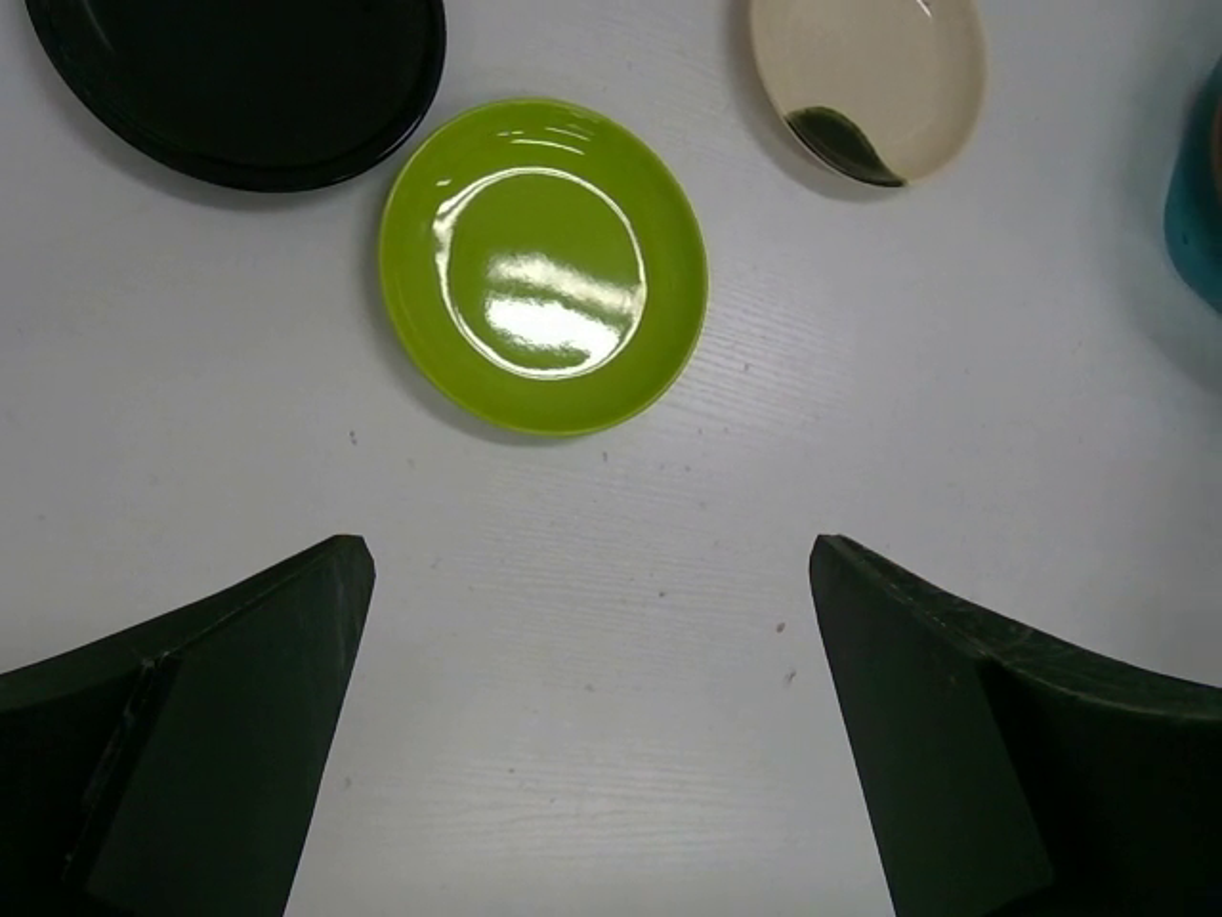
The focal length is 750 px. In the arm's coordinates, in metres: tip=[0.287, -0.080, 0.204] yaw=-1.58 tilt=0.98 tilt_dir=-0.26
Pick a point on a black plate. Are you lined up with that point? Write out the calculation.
Black plate: at (243, 94)
Spot straight below the gripper: (457, 525)
Offset right in the image ~ -0.088 m
Offset up in the image ~ 0.175 m
Image right, in the arm's axes = (cos(yaw), sin(yaw)) = (cos(-1.58), sin(-1.58)) = (-0.009, -1.000)
Image up, in the arm's axes = (-sin(yaw), cos(yaw)) = (1.000, -0.009)
Move = offset right * image right + offset up * image up = -0.088 * (-0.009, -1.000) + 0.175 * (1.000, -0.009) = (0.176, 0.086) m
Goal = tip + move = (0.287, -0.080) + (0.176, 0.086) = (0.463, 0.006) m
Distance to move = sqrt(0.176**2 + 0.086**2) = 0.196 m
Lined up (within 0.02 m)? 0.196 >= 0.02, so no
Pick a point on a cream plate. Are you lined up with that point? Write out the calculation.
Cream plate: at (875, 81)
Spot straight below the gripper: (457, 525)
Offset right in the image ~ 0.226 m
Offset up in the image ~ 0.240 m
Image right, in the arm's axes = (cos(yaw), sin(yaw)) = (cos(-1.58), sin(-1.58)) = (-0.009, -1.000)
Image up, in the arm's axes = (-sin(yaw), cos(yaw)) = (1.000, -0.009)
Move = offset right * image right + offset up * image up = 0.226 * (-0.009, -1.000) + 0.240 * (1.000, -0.009) = (0.238, -0.228) m
Goal = tip + move = (0.287, -0.080) + (0.238, -0.228) = (0.525, -0.308) m
Distance to move = sqrt(0.238**2 + (-0.228)**2) = 0.330 m
Lined up (within 0.02 m)? 0.330 >= 0.02, so no
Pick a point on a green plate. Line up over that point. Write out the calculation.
Green plate: at (545, 272)
Spot straight below the gripper: (457, 525)
Offset right in the image ~ 0.039 m
Offset up in the image ~ 0.115 m
Image right, in the arm's axes = (cos(yaw), sin(yaw)) = (cos(-1.58), sin(-1.58)) = (-0.009, -1.000)
Image up, in the arm's axes = (-sin(yaw), cos(yaw)) = (1.000, -0.009)
Move = offset right * image right + offset up * image up = 0.039 * (-0.009, -1.000) + 0.115 * (1.000, -0.009) = (0.115, -0.040) m
Goal = tip + move = (0.287, -0.080) + (0.115, -0.040) = (0.402, -0.120) m
Distance to move = sqrt(0.115**2 + (-0.040)**2) = 0.122 m
Already lined up (within 0.02 m)? 0.122 >= 0.02, so no
